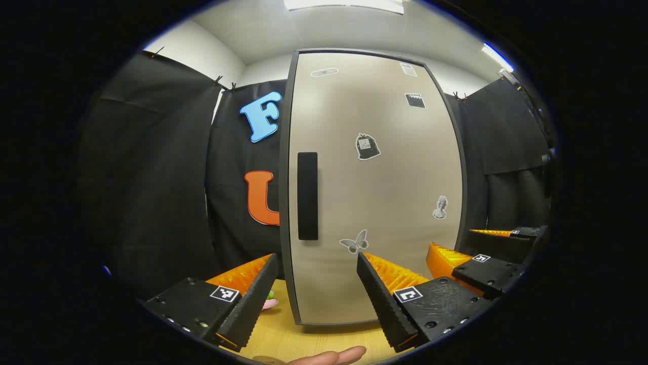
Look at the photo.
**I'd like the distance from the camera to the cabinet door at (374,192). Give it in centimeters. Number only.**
24.3

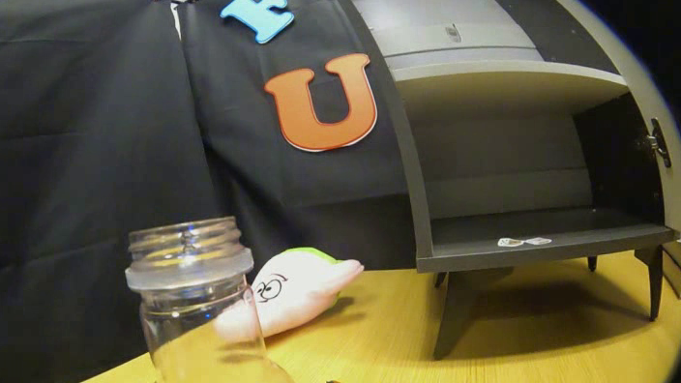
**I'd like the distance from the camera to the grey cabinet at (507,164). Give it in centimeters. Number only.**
46.7

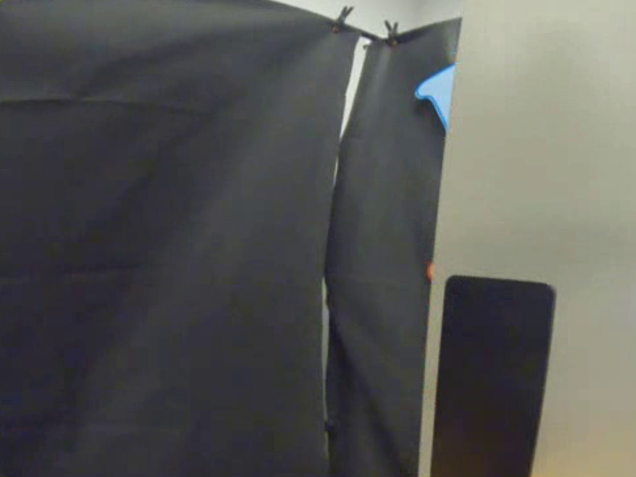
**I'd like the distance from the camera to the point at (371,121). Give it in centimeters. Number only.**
85.2

